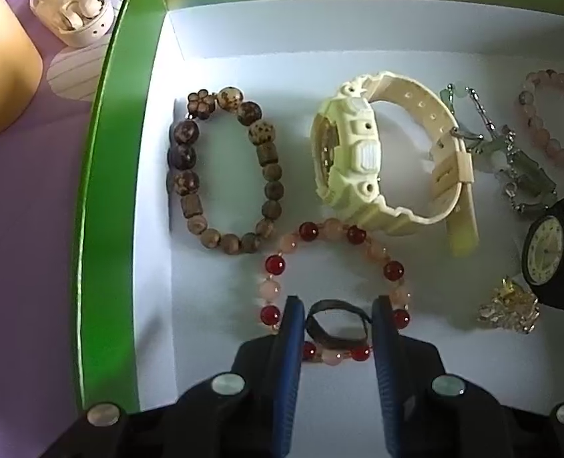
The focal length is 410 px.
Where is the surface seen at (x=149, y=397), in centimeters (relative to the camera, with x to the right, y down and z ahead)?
(-4.5, 5.6, 12.3)

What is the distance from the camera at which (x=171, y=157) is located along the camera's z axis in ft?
0.553

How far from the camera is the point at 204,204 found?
0.168 metres

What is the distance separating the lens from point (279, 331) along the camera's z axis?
104 mm

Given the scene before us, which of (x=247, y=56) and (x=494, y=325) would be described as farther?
(x=247, y=56)

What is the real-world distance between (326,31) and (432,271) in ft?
0.390

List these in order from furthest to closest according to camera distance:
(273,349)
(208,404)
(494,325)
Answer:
(494,325)
(273,349)
(208,404)

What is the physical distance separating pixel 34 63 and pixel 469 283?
25.4 cm

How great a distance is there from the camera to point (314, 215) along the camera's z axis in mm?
165

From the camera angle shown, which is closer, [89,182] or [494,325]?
[89,182]

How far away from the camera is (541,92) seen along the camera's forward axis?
0.179 m

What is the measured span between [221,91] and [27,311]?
13.6 centimetres

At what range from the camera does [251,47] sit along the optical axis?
0.183m

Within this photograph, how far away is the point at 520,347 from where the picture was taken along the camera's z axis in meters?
0.146

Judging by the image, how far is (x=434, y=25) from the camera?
16.9 centimetres

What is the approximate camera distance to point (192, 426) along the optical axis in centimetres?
6.9

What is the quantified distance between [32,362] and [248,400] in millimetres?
133

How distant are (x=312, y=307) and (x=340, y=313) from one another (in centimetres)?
1.1

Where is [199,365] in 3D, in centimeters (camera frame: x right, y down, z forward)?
(-3.3, 5.3, 15.2)

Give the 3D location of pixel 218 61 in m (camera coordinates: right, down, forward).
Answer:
(-0.033, -0.081, 0.189)

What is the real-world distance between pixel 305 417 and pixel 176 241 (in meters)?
0.086

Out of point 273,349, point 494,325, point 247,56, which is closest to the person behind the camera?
point 273,349

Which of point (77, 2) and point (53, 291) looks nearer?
point (53, 291)
